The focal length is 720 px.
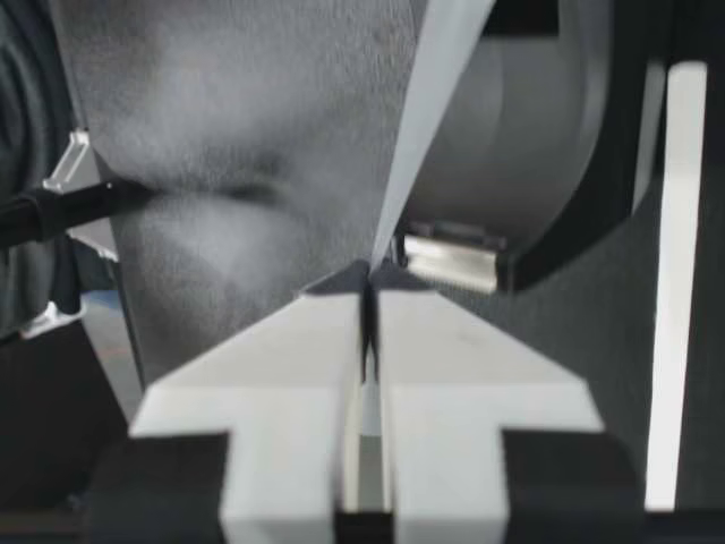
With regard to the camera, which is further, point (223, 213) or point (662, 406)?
point (223, 213)

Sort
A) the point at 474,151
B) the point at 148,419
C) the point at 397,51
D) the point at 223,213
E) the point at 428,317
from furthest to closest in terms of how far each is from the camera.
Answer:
the point at 223,213, the point at 397,51, the point at 474,151, the point at 428,317, the point at 148,419

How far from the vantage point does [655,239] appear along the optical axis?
0.652ft

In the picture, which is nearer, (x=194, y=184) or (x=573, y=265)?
(x=573, y=265)

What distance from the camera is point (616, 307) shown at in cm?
21.3

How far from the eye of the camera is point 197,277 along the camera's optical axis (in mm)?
362

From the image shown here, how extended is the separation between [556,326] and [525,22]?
0.10 meters

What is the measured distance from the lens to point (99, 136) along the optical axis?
37.8cm

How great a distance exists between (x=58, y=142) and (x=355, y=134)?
498 millimetres

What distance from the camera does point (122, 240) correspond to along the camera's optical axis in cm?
39.4

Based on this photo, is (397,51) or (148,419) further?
(397,51)

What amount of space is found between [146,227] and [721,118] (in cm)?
28.3

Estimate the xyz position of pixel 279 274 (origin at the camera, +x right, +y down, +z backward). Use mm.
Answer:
(-35, -3, -319)

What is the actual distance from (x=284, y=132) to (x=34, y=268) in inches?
17.71

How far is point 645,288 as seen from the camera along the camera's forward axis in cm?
20.6

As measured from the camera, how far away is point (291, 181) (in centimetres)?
29.2

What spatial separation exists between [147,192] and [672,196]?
0.26 meters

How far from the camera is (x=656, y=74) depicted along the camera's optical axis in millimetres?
170

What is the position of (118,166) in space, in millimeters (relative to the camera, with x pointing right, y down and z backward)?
(-125, -61, -375)

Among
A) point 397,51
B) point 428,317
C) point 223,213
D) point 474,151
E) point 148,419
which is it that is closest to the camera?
point 148,419

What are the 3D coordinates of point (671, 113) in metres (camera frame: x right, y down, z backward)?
(0.080, -0.043, -0.184)

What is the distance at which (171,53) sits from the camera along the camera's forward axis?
314 mm

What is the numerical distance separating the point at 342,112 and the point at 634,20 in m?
0.12
